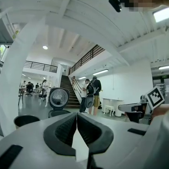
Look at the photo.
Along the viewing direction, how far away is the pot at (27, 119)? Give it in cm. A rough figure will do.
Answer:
33 cm
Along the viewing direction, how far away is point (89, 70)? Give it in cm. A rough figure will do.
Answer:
392 cm
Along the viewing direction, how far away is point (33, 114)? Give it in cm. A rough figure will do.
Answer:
134 cm
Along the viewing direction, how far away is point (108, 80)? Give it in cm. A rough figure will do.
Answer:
348 cm
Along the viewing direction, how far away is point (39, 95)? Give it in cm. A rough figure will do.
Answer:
364 cm
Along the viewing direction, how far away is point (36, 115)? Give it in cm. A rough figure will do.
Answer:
139 cm
